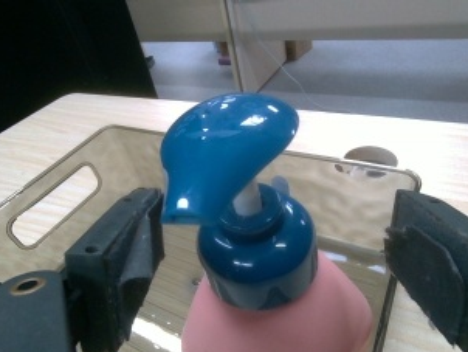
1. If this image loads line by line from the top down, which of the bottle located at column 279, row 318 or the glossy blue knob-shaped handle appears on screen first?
the glossy blue knob-shaped handle
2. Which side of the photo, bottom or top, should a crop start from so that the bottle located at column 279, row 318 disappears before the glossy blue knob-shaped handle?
bottom
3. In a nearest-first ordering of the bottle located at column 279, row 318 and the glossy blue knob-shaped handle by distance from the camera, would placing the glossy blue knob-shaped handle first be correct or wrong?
correct
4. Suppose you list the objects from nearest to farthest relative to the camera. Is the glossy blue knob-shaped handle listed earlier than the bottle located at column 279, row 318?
yes
